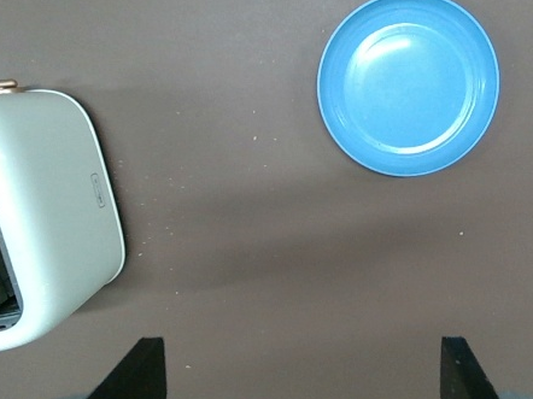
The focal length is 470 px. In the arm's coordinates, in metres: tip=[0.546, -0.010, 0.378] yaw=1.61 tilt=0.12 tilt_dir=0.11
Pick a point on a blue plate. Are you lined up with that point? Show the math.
Blue plate: at (409, 69)
Going straight down, the gripper lands at: (322, 154)
Gap right in the image ≈ 0.099 m
Gap up in the image ≈ 0.094 m
Image right, in the arm's axes = (cos(yaw), sin(yaw)) = (cos(1.61), sin(1.61)) = (-0.039, 0.999)
Image up, in the arm's axes = (-sin(yaw), cos(yaw)) = (-0.999, -0.039)
Move = gap right × image right + gap up × image up = 0.099 × (-0.039, 0.999) + 0.094 × (-0.999, -0.039) = (-0.098, 0.095) m
New position = tip + move = (0.546, -0.010) + (-0.098, 0.095) = (0.448, 0.085) m
Length of the move = √((-0.098)² + 0.095²) = 0.136 m
Lined up (within 0.02 m)? 0.136 ≥ 0.02, so no
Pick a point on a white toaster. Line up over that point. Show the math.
White toaster: at (34, 240)
Going straight down, the gripper lands at: (322, 154)
Gap right in the image ≈ -0.241 m
Gap up in the image ≈ -0.038 m
Image right, in the arm's axes = (cos(yaw), sin(yaw)) = (cos(1.61), sin(1.61)) = (-0.039, 0.999)
Image up, in the arm's axes = (-sin(yaw), cos(yaw)) = (-0.999, -0.039)
Move = gap right × image right + gap up × image up = -0.241 × (-0.039, 0.999) + (-0.038) × (-0.999, -0.039) = (0.047, -0.239) m
New position = tip + move = (0.546, -0.010) + (0.047, -0.239) = (0.593, -0.249) m
Length of the move = √(0.047² + (-0.239)²) = 0.244 m
Already lined up (within 0.02 m)? 0.244 ≥ 0.02, so no
